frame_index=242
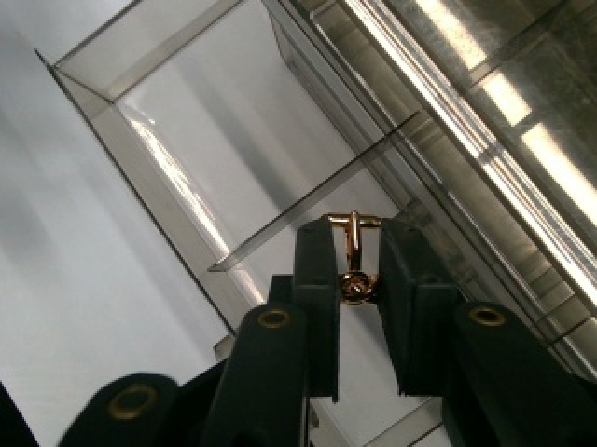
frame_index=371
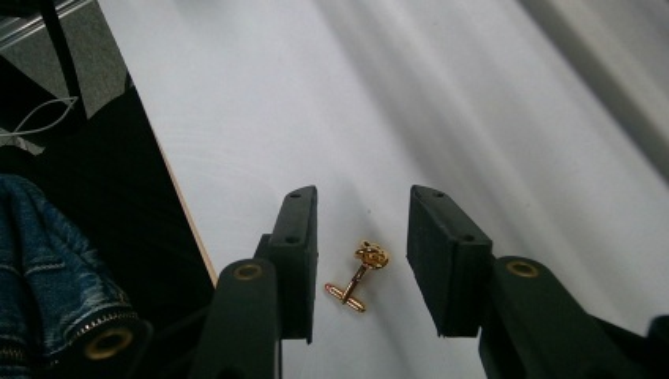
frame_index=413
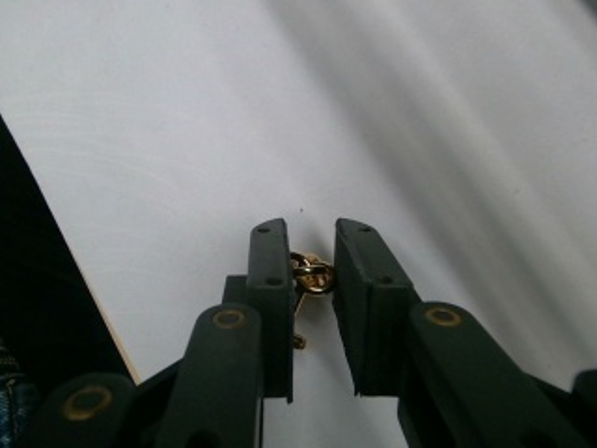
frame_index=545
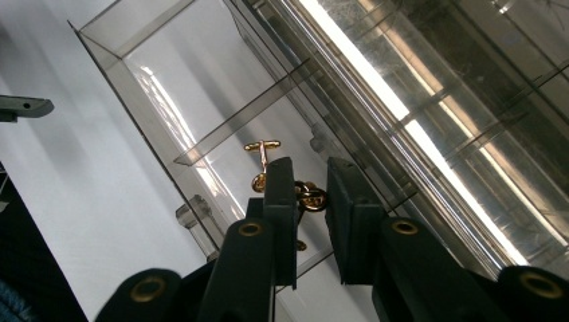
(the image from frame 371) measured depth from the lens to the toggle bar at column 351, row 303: 13cm
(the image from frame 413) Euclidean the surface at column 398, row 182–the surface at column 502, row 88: 4cm
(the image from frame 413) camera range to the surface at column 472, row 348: 6cm
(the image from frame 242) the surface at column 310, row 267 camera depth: 8cm
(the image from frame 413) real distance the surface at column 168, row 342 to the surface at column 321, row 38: 10cm
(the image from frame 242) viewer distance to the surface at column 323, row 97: 19cm
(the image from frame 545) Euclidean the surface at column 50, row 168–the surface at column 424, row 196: 26cm
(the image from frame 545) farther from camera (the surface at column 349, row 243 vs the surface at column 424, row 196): the surface at column 424, row 196
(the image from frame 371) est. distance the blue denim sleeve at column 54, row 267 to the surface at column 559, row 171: 26cm
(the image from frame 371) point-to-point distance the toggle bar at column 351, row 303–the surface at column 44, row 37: 132cm
